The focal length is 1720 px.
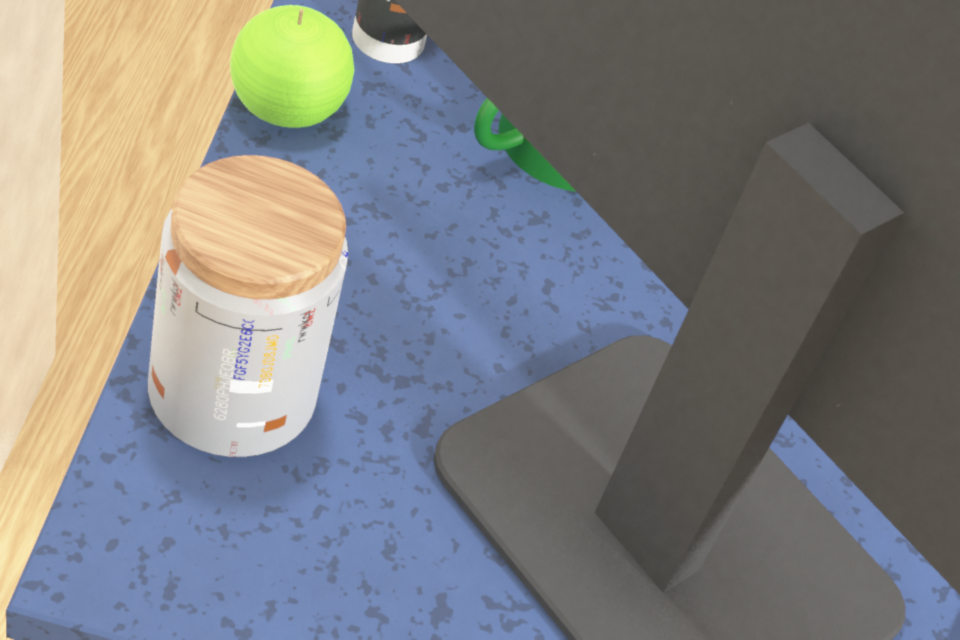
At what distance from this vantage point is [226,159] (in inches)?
31.95

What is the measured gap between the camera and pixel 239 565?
0.83m

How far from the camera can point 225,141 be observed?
1.01 m

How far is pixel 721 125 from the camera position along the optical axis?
2.424ft

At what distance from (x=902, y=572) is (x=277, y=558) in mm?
332

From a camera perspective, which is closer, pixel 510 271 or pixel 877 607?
pixel 877 607

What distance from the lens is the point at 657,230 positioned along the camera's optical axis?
0.80 m

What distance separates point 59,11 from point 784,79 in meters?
0.92

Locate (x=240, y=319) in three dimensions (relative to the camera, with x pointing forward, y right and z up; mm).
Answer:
(784, -109, 0)

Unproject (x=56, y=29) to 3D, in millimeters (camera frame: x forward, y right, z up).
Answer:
(1475, -363, 249)

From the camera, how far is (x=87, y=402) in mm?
1822

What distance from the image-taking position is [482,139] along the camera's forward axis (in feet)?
3.32

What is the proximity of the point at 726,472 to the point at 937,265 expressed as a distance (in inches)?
6.26

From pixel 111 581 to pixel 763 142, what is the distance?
14.42 inches

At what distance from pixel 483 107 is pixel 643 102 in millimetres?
233

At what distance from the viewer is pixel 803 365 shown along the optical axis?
2.409ft

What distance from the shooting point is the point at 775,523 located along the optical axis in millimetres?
904

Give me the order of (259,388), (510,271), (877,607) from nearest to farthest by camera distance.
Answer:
(259,388), (877,607), (510,271)

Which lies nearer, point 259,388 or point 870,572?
point 259,388

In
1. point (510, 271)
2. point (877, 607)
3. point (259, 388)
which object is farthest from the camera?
point (510, 271)

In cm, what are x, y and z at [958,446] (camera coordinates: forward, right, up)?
(69.9, 19.4, -5.1)

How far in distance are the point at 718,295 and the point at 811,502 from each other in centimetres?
22.0

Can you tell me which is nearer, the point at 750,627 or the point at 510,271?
the point at 750,627
